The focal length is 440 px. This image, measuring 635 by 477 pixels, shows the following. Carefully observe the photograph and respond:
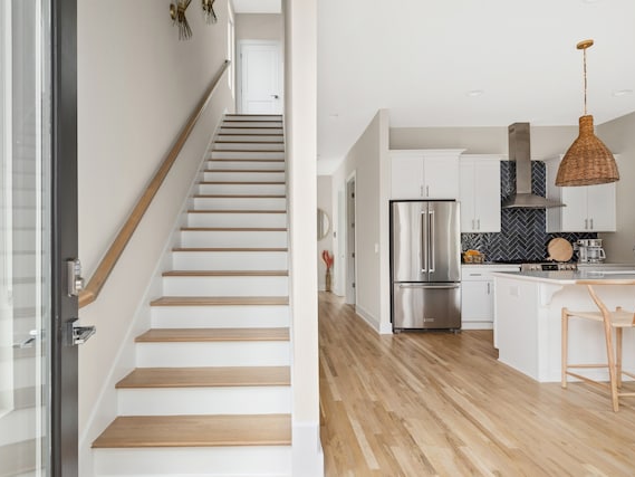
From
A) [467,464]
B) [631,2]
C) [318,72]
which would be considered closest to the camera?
[467,464]

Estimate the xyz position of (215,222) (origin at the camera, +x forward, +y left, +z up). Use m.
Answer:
(3.76, 0.86, 0.13)

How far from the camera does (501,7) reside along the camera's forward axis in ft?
10.1

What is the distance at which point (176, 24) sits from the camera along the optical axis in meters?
3.58

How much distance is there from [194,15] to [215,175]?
1571 millimetres

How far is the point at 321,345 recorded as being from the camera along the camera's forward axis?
479 cm

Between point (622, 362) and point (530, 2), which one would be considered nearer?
point (530, 2)

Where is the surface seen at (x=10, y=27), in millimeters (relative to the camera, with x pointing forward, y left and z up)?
(975, 667, 459)

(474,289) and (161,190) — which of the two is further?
(474,289)

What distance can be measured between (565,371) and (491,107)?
3.34 m

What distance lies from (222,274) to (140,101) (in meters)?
1.22

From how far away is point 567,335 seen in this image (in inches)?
139

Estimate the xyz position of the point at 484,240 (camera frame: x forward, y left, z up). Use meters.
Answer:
(6.30, -2.43, -0.03)

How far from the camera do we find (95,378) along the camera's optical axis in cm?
202

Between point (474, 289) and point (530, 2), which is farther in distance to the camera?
point (474, 289)

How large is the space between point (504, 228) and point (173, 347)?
17.2 ft

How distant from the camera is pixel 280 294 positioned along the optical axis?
3012mm

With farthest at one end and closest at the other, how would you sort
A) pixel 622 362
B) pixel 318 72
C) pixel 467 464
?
pixel 318 72, pixel 622 362, pixel 467 464

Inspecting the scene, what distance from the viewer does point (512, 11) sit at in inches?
124

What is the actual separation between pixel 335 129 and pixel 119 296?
15.7ft

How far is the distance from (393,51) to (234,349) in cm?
287

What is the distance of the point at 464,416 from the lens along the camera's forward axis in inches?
111

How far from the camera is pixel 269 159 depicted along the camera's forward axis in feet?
15.7
